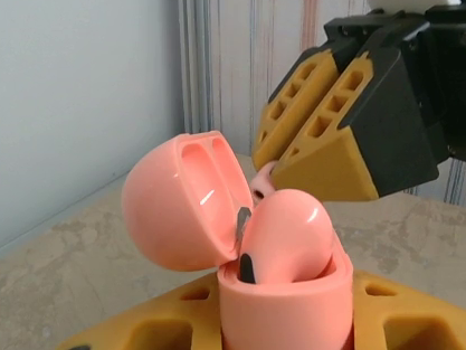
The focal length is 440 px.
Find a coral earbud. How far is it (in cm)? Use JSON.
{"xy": [288, 238], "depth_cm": 7.2}
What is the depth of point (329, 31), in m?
0.229
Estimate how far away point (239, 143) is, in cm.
95.8
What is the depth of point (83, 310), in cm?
49.1
